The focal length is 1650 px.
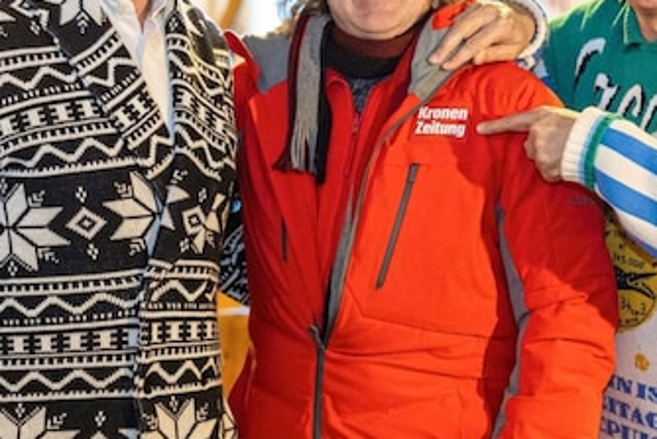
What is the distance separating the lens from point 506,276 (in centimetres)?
192

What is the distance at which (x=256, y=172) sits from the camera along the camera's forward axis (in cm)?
200

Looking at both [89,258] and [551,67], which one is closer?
[89,258]

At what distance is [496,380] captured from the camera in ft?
6.28

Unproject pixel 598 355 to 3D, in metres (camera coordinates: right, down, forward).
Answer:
(0.31, 0.16, 1.89)

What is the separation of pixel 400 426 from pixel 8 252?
0.48 m

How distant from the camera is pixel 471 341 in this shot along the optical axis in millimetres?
1898

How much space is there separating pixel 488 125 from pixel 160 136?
38 centimetres

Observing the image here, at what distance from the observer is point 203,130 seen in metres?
1.92

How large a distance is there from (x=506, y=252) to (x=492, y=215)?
47mm

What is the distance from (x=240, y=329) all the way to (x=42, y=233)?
1918mm

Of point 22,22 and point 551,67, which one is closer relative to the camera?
point 22,22

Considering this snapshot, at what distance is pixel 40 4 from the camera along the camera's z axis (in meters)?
1.87

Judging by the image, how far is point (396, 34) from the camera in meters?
1.99

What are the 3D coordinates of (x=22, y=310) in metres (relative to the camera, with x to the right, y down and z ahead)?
(-0.33, 0.10, 1.81)

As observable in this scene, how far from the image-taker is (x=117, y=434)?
1835 mm

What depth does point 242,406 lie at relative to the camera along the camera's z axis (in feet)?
6.70

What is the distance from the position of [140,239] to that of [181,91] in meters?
0.19

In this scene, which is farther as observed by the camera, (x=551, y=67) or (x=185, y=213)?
(x=551, y=67)

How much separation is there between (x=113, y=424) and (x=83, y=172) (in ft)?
0.91

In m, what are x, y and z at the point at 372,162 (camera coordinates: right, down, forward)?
(0.05, -0.07, 1.90)
